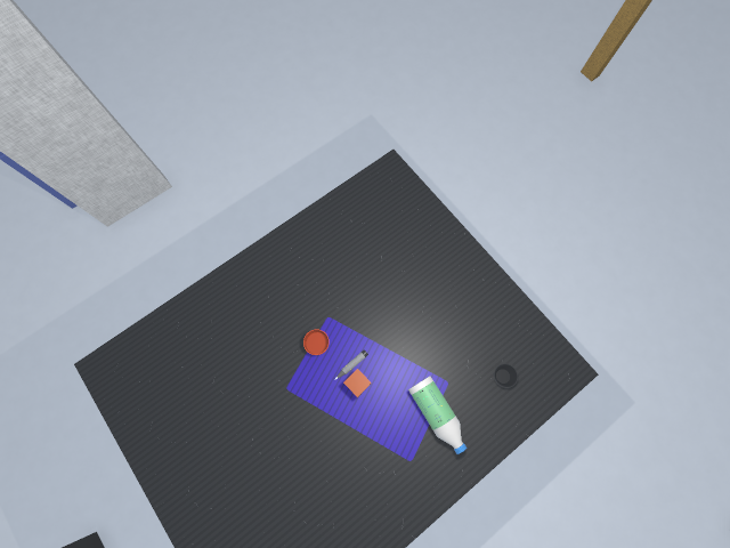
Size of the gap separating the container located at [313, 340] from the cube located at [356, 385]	9.6 centimetres
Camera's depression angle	72 deg
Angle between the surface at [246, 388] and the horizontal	0 deg
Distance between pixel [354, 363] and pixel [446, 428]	28.7 centimetres
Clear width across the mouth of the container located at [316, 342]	6.7 centimetres
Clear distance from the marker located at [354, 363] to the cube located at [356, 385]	1.2 centimetres
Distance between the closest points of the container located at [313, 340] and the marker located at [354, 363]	6.4 centimetres
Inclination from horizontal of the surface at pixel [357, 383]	0 deg
